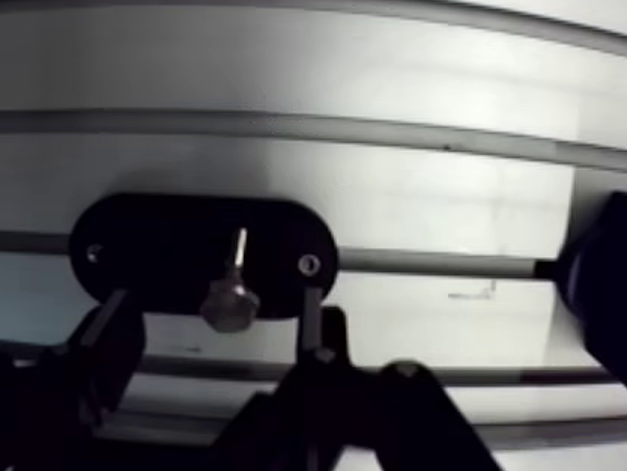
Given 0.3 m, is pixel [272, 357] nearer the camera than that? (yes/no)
yes
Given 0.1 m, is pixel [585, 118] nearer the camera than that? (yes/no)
no
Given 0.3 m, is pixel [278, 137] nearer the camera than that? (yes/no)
yes
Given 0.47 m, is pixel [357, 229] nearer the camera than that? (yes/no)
yes
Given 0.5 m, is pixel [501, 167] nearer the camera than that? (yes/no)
yes
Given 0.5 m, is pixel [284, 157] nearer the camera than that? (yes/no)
yes
